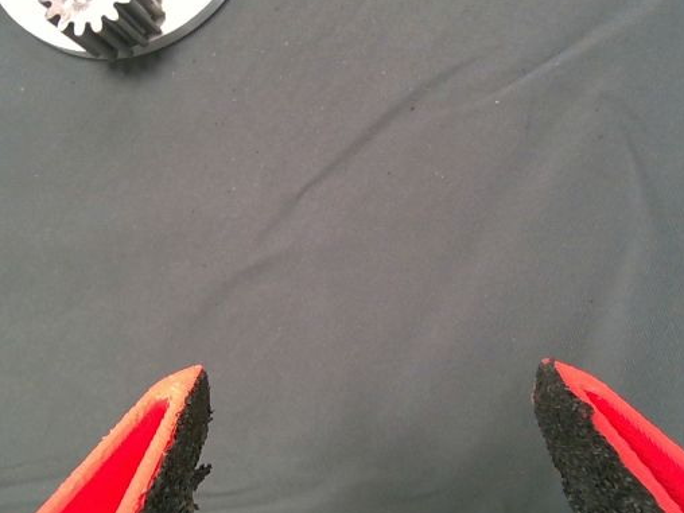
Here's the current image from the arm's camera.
Input: For this image, determine the depth of the spot at (x=673, y=435).
[A] 65mm
[B] 115mm
[C] 37mm
[D] 201mm
Output: [D]
Input: distance camera the spot at (x=218, y=12)
[A] 966mm
[B] 471mm
[C] 230mm
Output: [C]
Input: how far apart the spot at (x=218, y=12) and the spot at (x=50, y=306)
[A] 565mm
[B] 1089mm
[C] 152mm
[D] 294mm
Output: [C]
Input: Looking at this photo, what's the depth of the spot at (x=50, y=306)?
[A] 121mm
[B] 230mm
[C] 64mm
Output: [B]
Input: Guess how far the spot at (x=77, y=311) is from the lens.
[A] 116mm
[B] 83mm
[C] 163mm
[D] 229mm
Output: [D]
